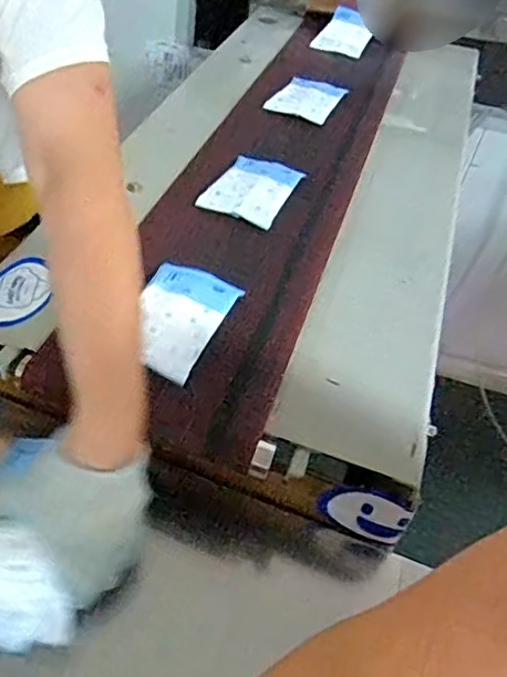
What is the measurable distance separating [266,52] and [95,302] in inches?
32.25

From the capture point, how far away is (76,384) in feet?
1.42

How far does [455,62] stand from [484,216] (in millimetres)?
361

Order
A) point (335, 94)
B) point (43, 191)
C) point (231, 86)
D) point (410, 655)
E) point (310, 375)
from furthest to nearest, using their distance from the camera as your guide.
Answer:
1. point (231, 86)
2. point (335, 94)
3. point (310, 375)
4. point (43, 191)
5. point (410, 655)

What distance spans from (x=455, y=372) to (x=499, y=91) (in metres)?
0.71

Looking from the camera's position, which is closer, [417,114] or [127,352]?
[127,352]

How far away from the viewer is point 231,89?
3.662 ft

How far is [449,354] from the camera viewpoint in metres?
1.63

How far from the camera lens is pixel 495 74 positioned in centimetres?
113.2

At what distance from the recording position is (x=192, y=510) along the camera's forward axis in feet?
1.91

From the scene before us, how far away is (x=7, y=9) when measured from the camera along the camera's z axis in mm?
450

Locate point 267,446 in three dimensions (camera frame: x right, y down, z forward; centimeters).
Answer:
(0.9, 8.2, 49.4)

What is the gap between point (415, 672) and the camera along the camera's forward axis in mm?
293

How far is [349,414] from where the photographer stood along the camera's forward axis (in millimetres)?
526

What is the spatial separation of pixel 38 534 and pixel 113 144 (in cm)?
28.3

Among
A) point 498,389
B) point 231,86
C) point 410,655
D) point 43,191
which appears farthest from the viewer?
point 498,389

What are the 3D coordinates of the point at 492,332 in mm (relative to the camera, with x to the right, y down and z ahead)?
(558, -17, 1575)

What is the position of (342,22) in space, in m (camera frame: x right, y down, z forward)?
(0.153, -0.553, 1.109)

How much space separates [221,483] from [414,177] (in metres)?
0.96

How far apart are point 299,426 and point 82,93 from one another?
30.1 cm

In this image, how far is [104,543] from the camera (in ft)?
1.40

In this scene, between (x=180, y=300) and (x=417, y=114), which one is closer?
(x=180, y=300)
